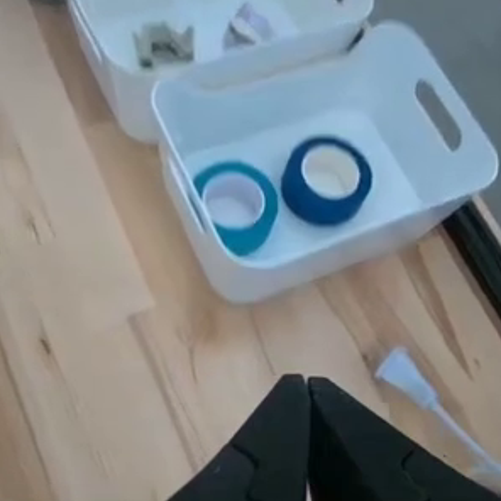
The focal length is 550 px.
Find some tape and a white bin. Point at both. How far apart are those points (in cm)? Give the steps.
Tape: pixel (327, 181), depth ≈ 39.1 cm
White bin: pixel (346, 97), depth ≈ 42.6 cm
Offset in the image plane ≈ 7.6 cm
Depth offset = 42.6 - 39.1 = 3.5 cm
Distance = √(offset in the image plane² + depth offset²) = √(7.6² + 3.5²) = 8.4 cm
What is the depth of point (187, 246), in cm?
38.2
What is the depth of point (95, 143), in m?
0.398
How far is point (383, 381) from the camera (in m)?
0.370
